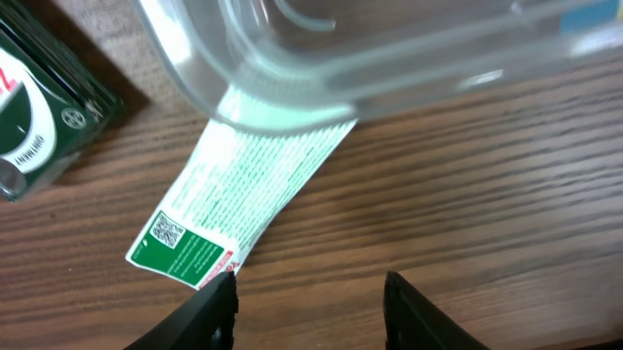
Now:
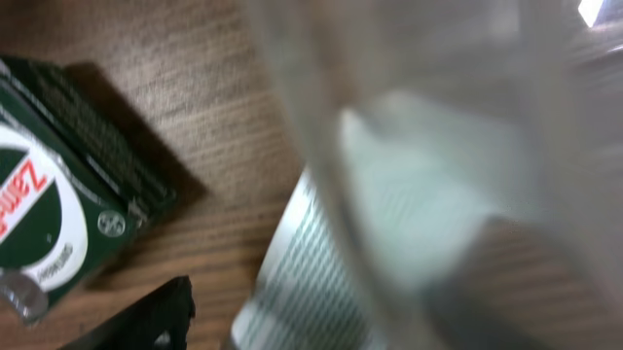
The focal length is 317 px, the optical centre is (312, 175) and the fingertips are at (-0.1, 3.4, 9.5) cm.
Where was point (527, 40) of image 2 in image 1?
out of view
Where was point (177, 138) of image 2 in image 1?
[122, 56]
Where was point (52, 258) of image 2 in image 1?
[26, 147]
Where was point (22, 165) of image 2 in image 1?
out of view
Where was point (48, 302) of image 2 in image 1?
[26, 183]
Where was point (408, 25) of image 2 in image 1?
out of view
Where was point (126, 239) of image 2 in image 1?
[86, 134]
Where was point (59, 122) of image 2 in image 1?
[19, 35]
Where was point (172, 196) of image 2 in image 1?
[121, 103]
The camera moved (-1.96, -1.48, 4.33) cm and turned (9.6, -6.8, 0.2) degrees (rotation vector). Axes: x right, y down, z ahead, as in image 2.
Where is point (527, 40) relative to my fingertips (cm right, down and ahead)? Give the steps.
In image 1: out of view, so can't triangulate
Depth by eye ≈ 9.9 cm
Right of the camera = (x - centre x) * depth / focal length = (527 - 312) * 9.9 / 317 = 6.7 cm
Down from the camera = (y - centre y) * depth / focal length = (40 - 175) * 9.9 / 317 = -4.2 cm
Offset = (right, down, depth) - fingertips = (6.7, -4.2, 9.9) - (-0.1, 3.4, 9.5) = (6.8, -7.6, 0.4) cm
Between the fingers? no
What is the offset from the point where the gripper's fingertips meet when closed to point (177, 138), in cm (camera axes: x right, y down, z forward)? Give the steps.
In image 1: (122, 56)
Lens distortion: small
Without the rotation = (122, 56) rotated by (-9.6, 6.8, -0.2) degrees = (177, 119)
Parallax in y = 119 - 138 = -19 px
Pixels from centre = 119 - 175 = -56 px
Depth = (focal length * move down - pixels from centre * move ahead) / parallax = (317 * (-1.48) - (-56) * 4.33) / (-19) = (-469.16 - (-242.48)) / (-19) = -226.68 / (-19) = 11.9 cm
Right of the camera = (x - centre x) * depth / focal length = (177 - 312) * 11.9 / 317 = -5.1 cm
Down from the camera = (y - centre y) * depth / focal length = (138 - 175) * 11.9 / 317 = -1.4 cm
Offset = (right, down, depth) - fingertips = (-5.1, -1.4, 11.9) - (-0.1, 3.4, 9.5) = (-5.0, -4.8, 2.4) cm
Between the fingers? no
